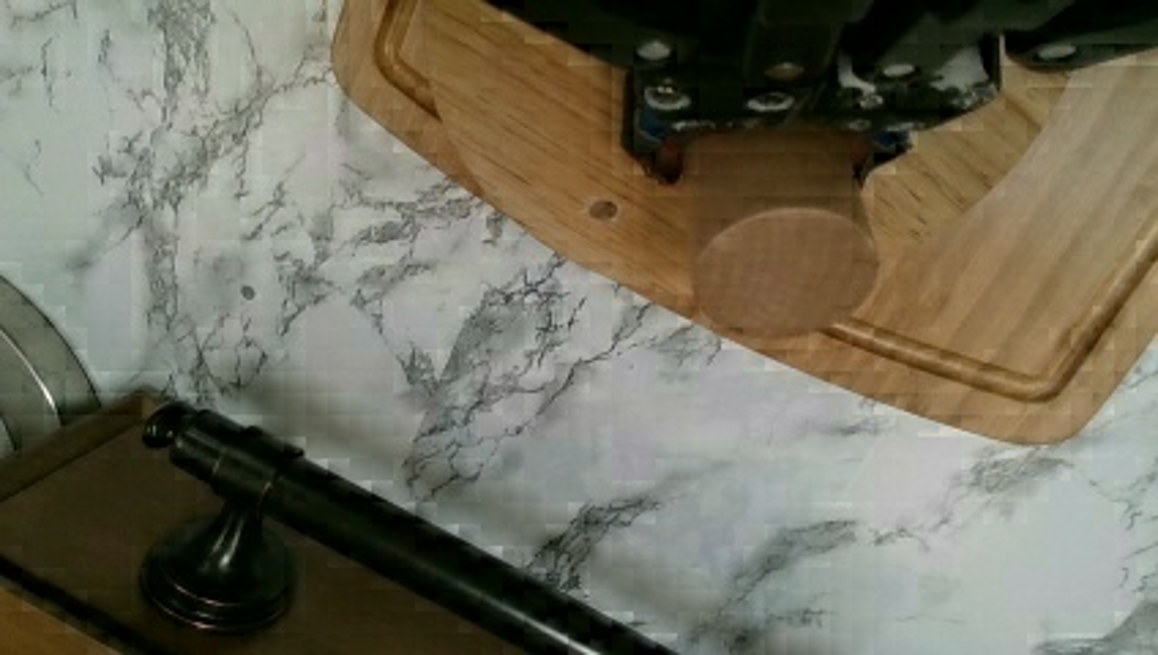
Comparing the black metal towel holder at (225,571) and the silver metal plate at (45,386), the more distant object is the silver metal plate.
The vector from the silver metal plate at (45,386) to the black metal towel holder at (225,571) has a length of 15.5 cm.
